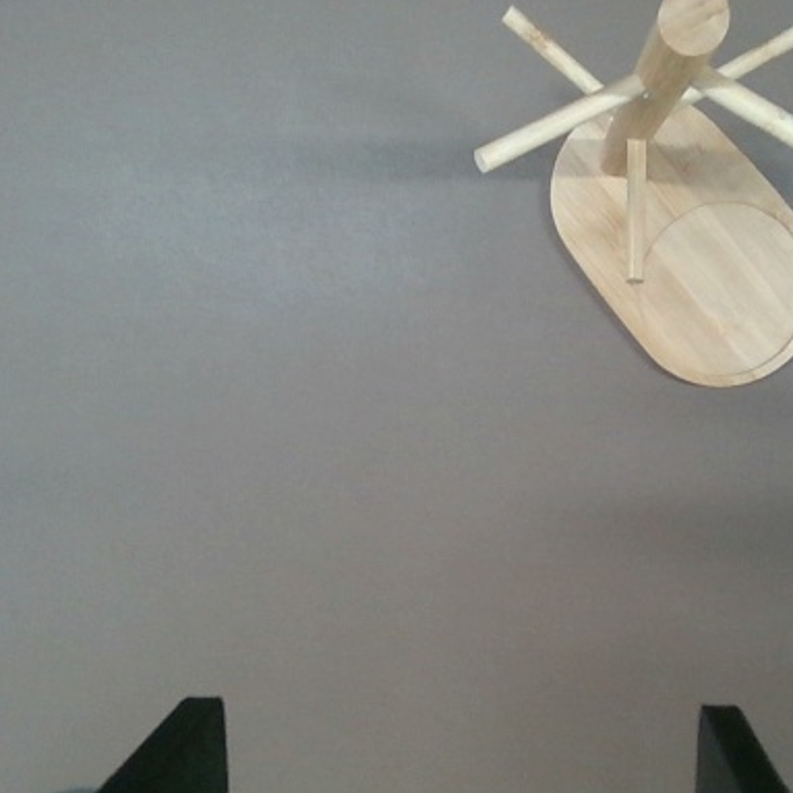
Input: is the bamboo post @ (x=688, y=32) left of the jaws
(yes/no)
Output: no
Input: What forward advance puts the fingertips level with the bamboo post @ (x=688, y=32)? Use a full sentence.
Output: Along where the gripper points, the separation between its tips and the bamboo post @ (x=688, y=32) is 13 centimetres.
